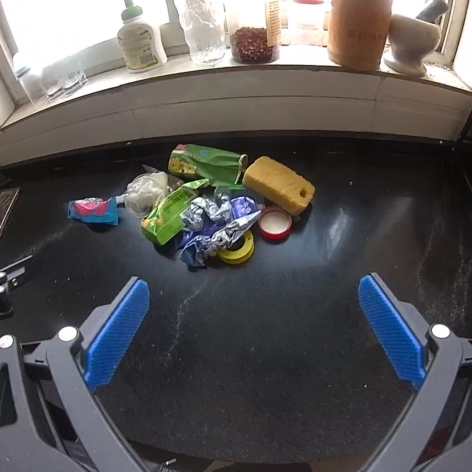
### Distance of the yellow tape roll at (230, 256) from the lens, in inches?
Approximately 13.8 in.

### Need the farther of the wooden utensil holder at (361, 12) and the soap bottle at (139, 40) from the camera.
That's the soap bottle.

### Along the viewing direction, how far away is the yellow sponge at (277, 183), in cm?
Looks like 37.4 cm.

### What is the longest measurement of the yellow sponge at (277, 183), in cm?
I make the yellow sponge at (277, 183) about 10.4 cm.

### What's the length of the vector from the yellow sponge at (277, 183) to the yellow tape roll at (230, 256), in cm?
12.5 cm

